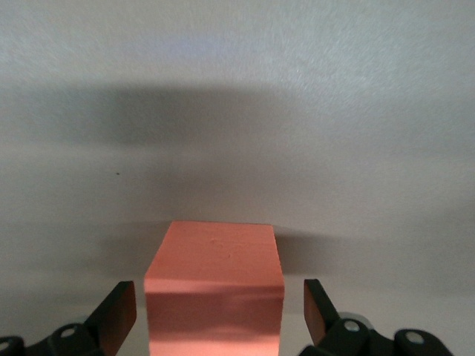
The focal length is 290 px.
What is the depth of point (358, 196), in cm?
16.8
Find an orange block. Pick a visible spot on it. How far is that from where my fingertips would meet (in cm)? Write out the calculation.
Where the fingertips would meet: at (220, 283), depth: about 16.4 cm
Orange block: at (215, 279), depth: about 12.4 cm
Forward = object depth - fingertip depth = 12.4 - 16.4 = -4.0 cm
Right of the fingertips: about 0.1 cm
Down from the fingertips: about -1.6 cm
Straight-line distance = sqrt(forward^2 + right^2 + down^2) = sqrt((-4.0)^2 + 0.1^2 + (-1.6)^2) = 4.3 cm
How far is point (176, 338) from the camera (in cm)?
13.0
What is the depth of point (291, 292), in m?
0.19
